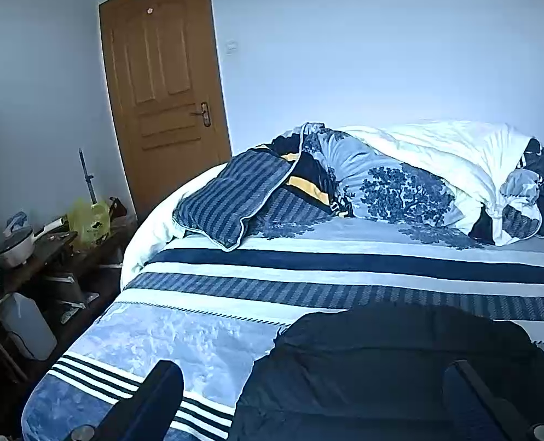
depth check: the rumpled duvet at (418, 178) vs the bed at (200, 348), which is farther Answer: The rumpled duvet.
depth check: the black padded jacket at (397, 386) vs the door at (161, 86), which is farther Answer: The door.
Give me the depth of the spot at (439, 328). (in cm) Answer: Approx. 47.0 cm.
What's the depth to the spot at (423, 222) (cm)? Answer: Approx. 105.5 cm.
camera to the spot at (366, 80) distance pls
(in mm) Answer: Approx. 1958 mm.
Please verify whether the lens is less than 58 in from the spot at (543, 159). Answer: Yes.
